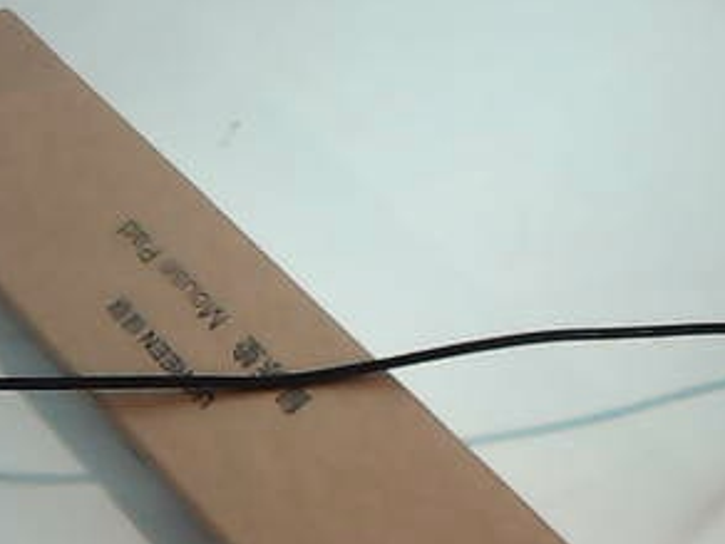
[INFO] estimated depth of the point at (224,135): 17.7 inches.
[INFO] true distance the point at (468,88) to the point at (13,108): 6.8 inches.
[INFO] line length the point at (224,135) to the point at (304,314): 5.5 inches.
[INFO] viewer distance to the point at (468,88): 17.8 inches.
[INFO] depth reading for the point at (549,177): 16.9 inches.
[INFO] the point at (445,247) depth (from camera): 16.4 inches.
